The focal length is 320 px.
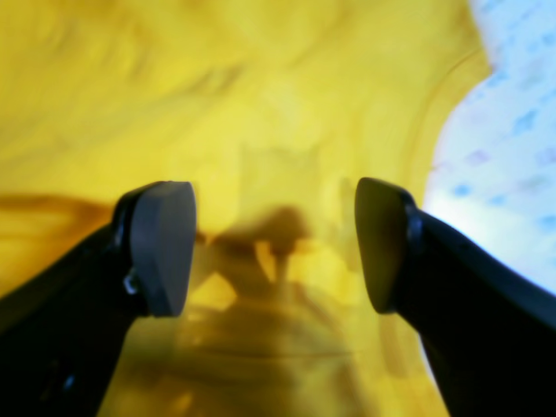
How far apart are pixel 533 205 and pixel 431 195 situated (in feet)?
0.182

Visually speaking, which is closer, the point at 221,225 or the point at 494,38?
the point at 221,225

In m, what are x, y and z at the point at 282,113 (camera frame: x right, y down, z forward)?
(0.002, -0.048, 0.160)

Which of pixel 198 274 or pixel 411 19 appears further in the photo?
pixel 411 19

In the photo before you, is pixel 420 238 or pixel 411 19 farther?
pixel 411 19

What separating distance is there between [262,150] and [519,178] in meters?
0.138

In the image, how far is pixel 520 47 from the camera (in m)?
0.195

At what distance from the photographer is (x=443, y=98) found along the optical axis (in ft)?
0.583

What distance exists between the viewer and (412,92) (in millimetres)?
176

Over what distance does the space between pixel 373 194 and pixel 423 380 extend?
0.093 m

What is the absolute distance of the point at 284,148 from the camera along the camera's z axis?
0.156m

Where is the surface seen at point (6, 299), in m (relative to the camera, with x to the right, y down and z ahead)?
(-0.052, 0.018, 0.059)

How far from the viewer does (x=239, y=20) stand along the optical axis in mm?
170

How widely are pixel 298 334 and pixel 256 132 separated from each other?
9.5 cm

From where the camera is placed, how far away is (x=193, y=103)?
6.05 inches

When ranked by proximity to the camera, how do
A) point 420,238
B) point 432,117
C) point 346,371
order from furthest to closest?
point 432,117 > point 346,371 > point 420,238

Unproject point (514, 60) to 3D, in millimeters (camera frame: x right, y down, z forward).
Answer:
(141, -88, 191)

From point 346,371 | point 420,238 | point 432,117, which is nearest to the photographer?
point 420,238

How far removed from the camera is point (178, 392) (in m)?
0.126

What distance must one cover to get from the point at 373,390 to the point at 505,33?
218 millimetres

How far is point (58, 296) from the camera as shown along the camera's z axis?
0.060 meters

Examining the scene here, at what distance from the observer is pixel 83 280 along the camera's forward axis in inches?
2.60

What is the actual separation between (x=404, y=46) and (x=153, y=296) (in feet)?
0.608
